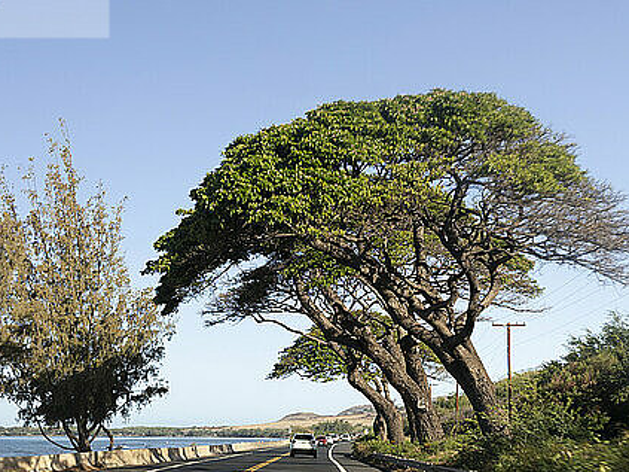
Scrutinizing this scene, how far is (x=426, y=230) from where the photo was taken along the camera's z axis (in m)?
31.3

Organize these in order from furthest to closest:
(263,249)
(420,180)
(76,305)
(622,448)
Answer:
(76,305), (263,249), (420,180), (622,448)

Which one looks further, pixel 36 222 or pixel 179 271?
pixel 36 222

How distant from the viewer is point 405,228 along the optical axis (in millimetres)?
28494

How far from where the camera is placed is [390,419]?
5279 centimetres

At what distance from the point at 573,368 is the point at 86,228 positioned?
3265cm

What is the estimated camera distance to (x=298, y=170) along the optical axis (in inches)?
1012

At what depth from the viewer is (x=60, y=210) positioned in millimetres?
39290

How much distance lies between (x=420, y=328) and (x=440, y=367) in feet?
145

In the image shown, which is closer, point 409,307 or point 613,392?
point 409,307

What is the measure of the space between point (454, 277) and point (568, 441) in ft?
42.5

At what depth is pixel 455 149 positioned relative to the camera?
2604cm

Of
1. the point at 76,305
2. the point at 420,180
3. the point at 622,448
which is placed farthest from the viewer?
the point at 76,305

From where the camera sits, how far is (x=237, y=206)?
25.6 m

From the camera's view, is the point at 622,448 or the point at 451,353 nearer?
the point at 622,448

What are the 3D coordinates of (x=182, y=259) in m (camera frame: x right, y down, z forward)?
(-4.45, 0.80, 29.58)

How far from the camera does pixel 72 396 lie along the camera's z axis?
3723 cm

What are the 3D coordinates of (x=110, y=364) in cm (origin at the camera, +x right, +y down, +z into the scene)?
(-887, 557, 3832)

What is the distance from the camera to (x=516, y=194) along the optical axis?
84.4 feet

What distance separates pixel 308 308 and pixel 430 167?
16.6 m

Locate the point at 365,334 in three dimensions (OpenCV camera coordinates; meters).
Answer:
(2.26, 4.37, 38.97)

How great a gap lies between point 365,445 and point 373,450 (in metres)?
12.0

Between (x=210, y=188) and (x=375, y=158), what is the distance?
5209 mm
